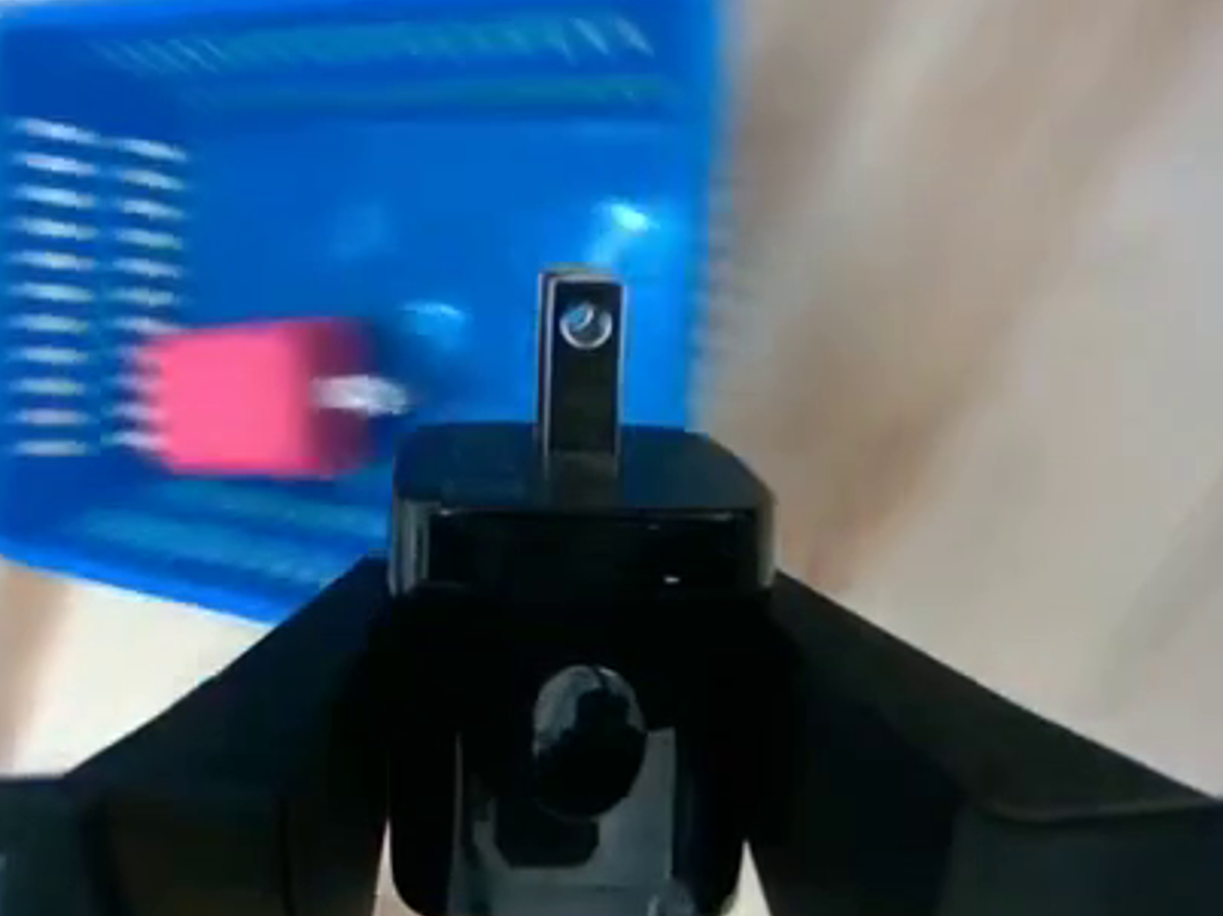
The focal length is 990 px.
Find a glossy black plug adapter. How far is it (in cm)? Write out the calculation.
Pixel: (582, 567)
Opposite edges: (397, 601), (765, 601)
Apparent span = 765 − 397 = 368 px
Real span ≈ 3.0 cm
Depth = focal length × real span / apparent span = 990 × 3.0 / 368 = 8.1 cm
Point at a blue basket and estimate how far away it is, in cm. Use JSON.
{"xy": [339, 144], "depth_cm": 22.8}
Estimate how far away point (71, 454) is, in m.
0.229
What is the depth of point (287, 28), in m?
0.180
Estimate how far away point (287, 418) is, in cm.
20.5
